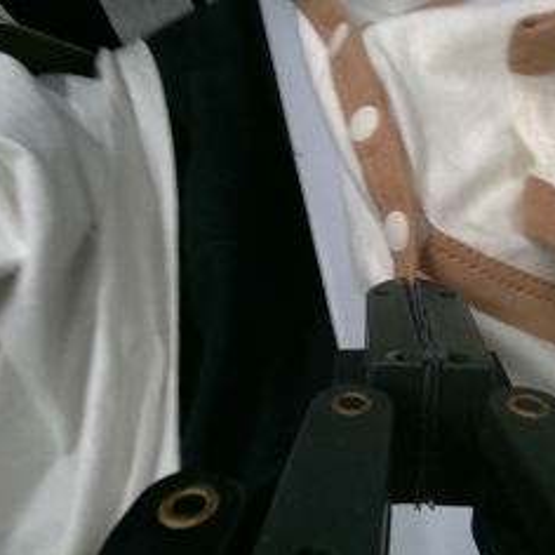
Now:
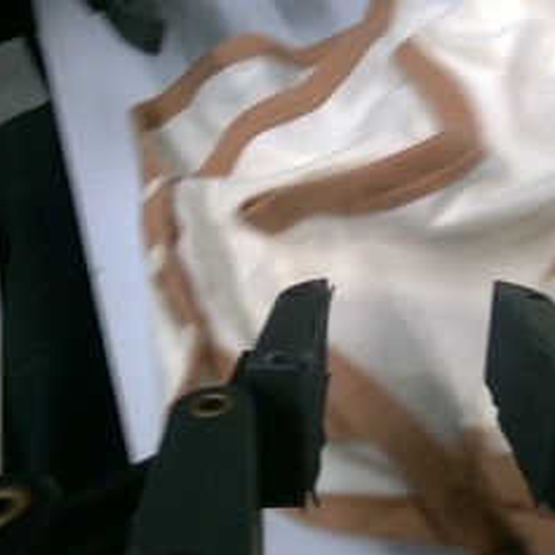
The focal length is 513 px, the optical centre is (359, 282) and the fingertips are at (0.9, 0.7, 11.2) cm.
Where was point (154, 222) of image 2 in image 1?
[355, 78]
